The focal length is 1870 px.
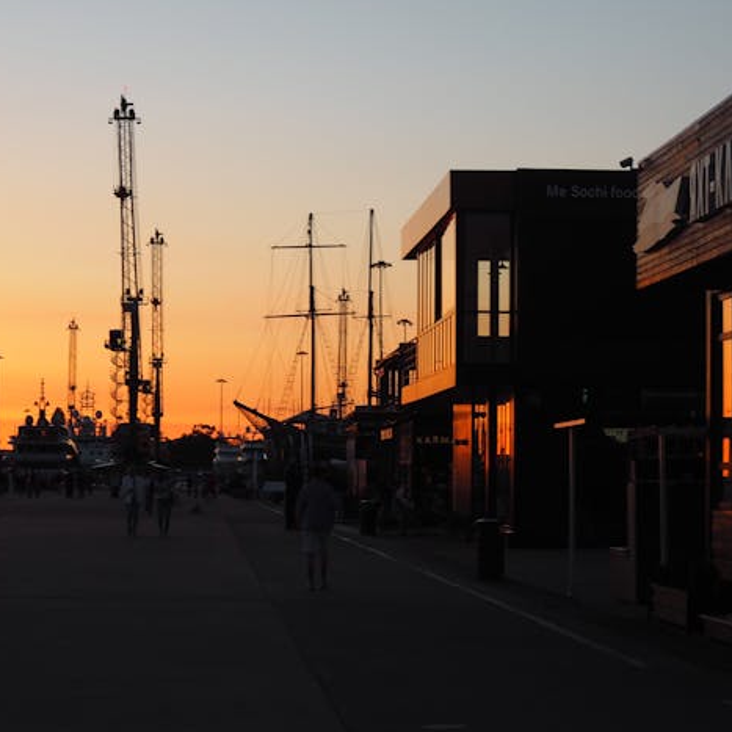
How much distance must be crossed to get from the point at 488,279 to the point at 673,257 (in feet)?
73.0

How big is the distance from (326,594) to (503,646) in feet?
22.2

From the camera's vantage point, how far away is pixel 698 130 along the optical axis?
2084 cm

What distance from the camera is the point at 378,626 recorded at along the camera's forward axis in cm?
1957

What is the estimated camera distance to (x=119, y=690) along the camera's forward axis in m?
13.4

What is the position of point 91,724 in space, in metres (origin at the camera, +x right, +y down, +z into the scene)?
(-1.71, 2.23, 11.60)

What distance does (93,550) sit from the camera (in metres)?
35.6

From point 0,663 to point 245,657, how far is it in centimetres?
216

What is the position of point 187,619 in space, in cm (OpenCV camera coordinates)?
(-188, 267, 1964)

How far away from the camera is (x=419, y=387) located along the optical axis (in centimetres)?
4993

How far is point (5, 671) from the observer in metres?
14.4

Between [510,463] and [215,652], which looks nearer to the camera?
[215,652]

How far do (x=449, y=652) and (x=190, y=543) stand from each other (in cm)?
2413

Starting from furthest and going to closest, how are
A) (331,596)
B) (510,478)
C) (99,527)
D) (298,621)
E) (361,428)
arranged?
(361,428) → (99,527) → (510,478) → (331,596) → (298,621)

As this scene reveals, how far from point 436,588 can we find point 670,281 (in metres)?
6.32

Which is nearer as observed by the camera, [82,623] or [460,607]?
[82,623]

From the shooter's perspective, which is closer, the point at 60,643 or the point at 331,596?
the point at 60,643

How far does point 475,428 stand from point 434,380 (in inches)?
104

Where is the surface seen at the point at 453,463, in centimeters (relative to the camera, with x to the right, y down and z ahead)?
(251, 278, 5352)

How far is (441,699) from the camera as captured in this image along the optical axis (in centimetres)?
1338

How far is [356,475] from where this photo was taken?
79505 mm

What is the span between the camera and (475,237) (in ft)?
143

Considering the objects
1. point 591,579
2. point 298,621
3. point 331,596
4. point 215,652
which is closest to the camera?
point 215,652
